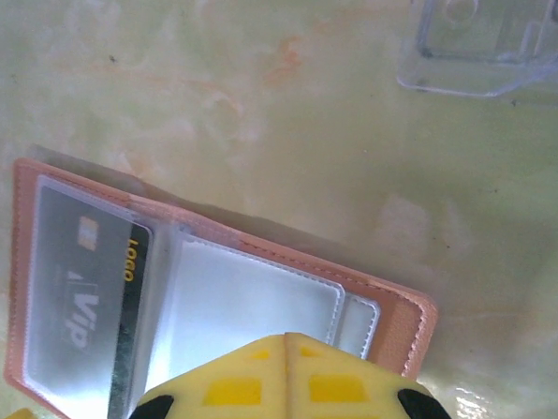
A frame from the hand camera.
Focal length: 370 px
If the gripper were to line up with the wallet, would it shift left or right?
A) left B) right
A
What is the remaining forward travel for the fingers to reach the wallet?
A) 6.4 centimeters B) 12.0 centimeters C) 3.4 centimeters D) 22.7 centimeters
C
Align with the thin credit card: left or right?
A) right B) left
B
The thin credit card — how far ahead of the fingertips along the approach axis?
A) 2.0 centimeters B) 4.4 centimeters C) 9.4 centimeters
B
